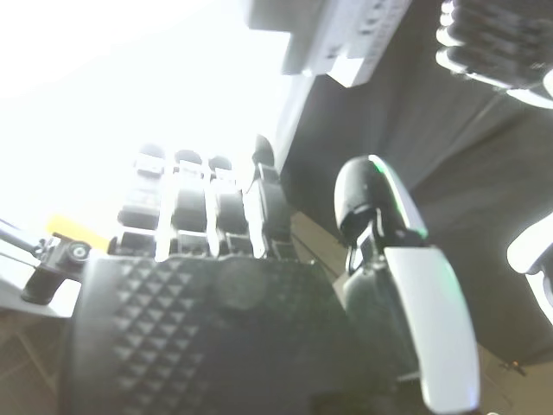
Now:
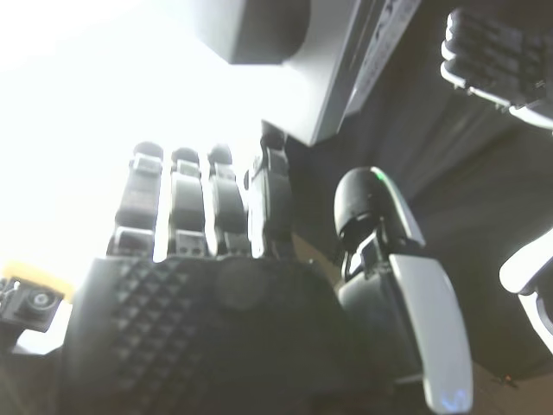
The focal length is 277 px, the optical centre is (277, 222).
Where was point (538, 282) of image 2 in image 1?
[545, 261]
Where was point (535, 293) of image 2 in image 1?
[541, 272]
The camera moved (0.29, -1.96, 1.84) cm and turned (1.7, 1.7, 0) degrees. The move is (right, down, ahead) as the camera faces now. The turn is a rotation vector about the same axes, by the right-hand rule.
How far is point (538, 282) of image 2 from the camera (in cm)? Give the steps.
Same point in image 1: (545, 261)
Lens distortion: too large to triangulate
Depth by eye: about 38.9 cm
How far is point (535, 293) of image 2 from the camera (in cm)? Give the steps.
Same point in image 1: (541, 272)
Lens distortion: too large to triangulate
Depth by eye: about 38.9 cm
